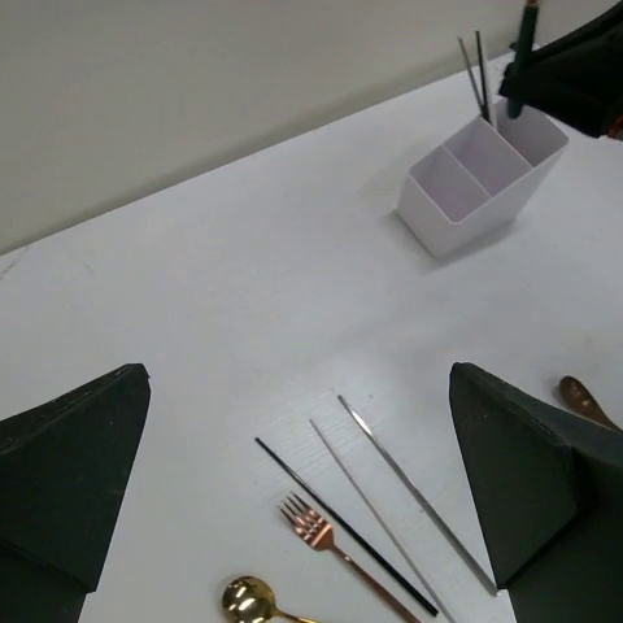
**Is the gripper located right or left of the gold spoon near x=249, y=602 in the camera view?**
Right

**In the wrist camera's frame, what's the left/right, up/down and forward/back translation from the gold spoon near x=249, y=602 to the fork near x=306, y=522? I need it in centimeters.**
Right by 4.7cm / up by 4.7cm / forward by 5.2cm

